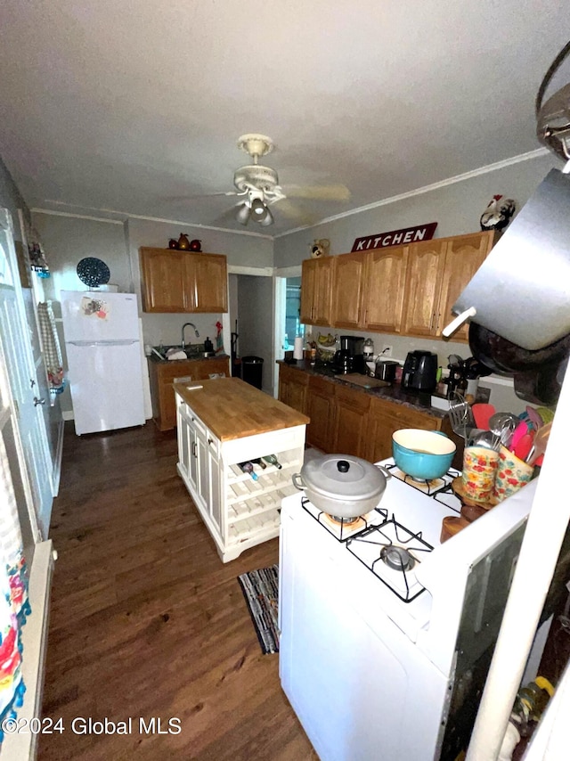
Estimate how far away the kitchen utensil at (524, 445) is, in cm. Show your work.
Edge pixels: (530, 434), (519, 459)
Real span ≈ 7.5 cm
Apparent span = sqrt((530 - 519)^2 + (459 - 434)^2) = 27 px
Focal length ≈ 310 px
Depth = focal length * real span / apparent span = 310 * 7.5 / 27 = 86.1 cm
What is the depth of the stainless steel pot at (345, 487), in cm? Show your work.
Edge pixels: (293, 482), (387, 482)
Real span ≈ 27.1 cm
Apparent span = 387 - 293 = 94 px
Depth = focal length * real span / apparent span = 310 * 27.1 / 94 = 89.4 cm
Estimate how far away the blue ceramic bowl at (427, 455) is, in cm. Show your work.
Edge pixels: (392, 453), (455, 453)
Real span ≈ 23.0 cm
Apparent span = 455 - 392 = 63 px
Depth = focal length * real span / apparent span = 310 * 23.0 / 63 = 113.2 cm
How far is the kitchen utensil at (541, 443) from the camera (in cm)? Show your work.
Edge pixels: (546, 423), (532, 466)
Real span ≈ 11.4 cm
Apparent span = sqrt((546 - 532)^2 + (466 - 423)^2) = 45 px
Depth = focal length * real span / apparent span = 310 * 11.4 / 45 = 78.5 cm
